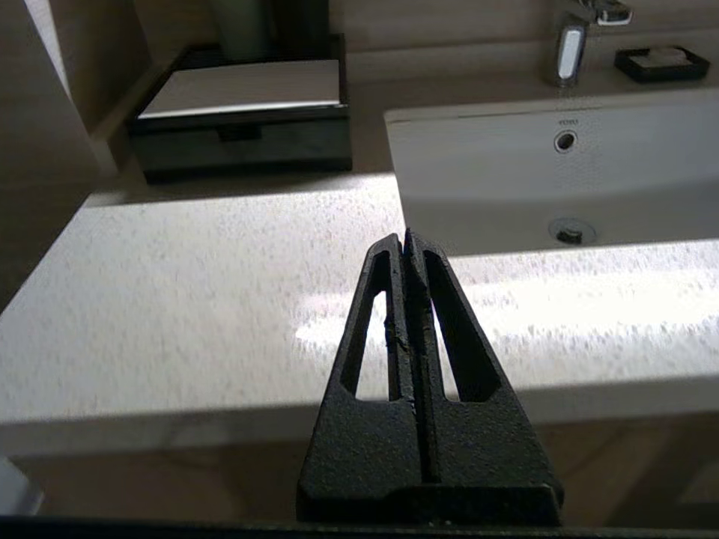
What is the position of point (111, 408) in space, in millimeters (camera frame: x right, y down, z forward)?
(-155, 87, 301)

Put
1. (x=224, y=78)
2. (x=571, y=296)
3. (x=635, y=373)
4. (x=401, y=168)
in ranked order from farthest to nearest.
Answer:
1. (x=401, y=168)
2. (x=224, y=78)
3. (x=571, y=296)
4. (x=635, y=373)

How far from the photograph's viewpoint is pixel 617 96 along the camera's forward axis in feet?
2.064

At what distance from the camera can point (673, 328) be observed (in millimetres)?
316

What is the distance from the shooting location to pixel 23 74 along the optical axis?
49.0 centimetres

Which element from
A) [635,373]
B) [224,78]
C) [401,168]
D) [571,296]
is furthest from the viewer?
[401,168]

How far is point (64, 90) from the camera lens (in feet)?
1.641

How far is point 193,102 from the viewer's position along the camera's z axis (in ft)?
1.655

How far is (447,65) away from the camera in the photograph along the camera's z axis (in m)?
0.728

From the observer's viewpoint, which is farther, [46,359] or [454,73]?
[454,73]

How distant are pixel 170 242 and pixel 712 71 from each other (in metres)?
0.740

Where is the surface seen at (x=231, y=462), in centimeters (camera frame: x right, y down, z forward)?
(-9.0, 13.5, 33.8)

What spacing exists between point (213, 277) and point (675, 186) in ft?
2.069

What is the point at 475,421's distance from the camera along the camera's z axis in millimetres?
81

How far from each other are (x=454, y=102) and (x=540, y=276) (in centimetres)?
37.1

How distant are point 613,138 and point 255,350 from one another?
567 mm

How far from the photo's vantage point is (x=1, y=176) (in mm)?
554

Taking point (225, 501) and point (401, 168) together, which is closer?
point (225, 501)

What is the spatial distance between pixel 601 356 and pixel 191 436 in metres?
0.266

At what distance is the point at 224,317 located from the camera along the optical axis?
14.01 inches

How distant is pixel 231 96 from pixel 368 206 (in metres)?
0.201

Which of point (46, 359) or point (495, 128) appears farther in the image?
point (495, 128)

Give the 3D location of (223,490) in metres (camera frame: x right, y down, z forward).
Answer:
(-0.104, 0.168, 0.366)
